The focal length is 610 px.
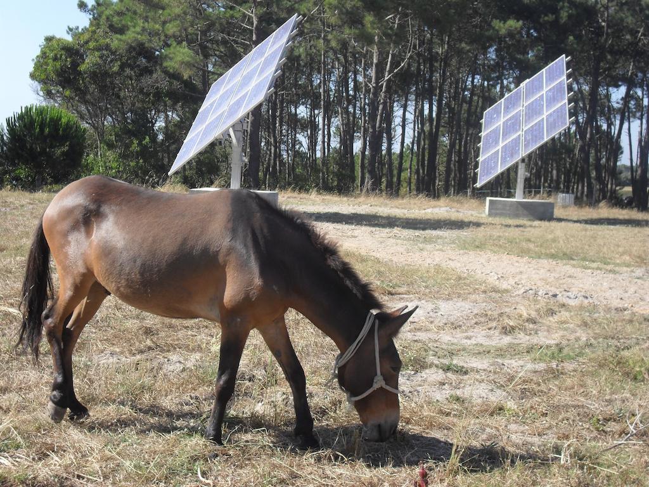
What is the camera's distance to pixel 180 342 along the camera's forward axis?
17.7 ft

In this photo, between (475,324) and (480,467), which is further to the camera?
(475,324)

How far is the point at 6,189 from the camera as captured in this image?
1703 centimetres

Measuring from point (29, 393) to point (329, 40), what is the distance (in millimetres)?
28326

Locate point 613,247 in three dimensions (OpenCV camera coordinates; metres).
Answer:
(5.68, 0.08, 11.97)

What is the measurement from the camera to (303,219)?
378cm

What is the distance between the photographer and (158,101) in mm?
30016

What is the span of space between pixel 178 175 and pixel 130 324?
2644 cm

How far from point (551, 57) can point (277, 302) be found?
111ft

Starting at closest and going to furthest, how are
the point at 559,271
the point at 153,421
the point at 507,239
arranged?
1. the point at 153,421
2. the point at 559,271
3. the point at 507,239

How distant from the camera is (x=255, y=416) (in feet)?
13.1

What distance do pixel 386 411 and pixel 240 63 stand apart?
16.2 meters

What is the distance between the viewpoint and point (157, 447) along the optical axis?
11.4 ft

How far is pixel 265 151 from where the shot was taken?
45.5 metres

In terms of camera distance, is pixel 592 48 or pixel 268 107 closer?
pixel 592 48

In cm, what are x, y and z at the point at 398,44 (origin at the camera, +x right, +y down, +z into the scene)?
(292, -789, 2409)

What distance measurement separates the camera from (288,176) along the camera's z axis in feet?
140

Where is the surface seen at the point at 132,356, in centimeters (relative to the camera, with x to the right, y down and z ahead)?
(-159, 93, 502)

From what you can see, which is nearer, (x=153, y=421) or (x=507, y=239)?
(x=153, y=421)

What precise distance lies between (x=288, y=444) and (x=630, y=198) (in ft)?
131

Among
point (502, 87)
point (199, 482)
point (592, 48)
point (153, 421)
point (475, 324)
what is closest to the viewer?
point (199, 482)

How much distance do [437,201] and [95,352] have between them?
20166 mm

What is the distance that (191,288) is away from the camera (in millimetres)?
3625
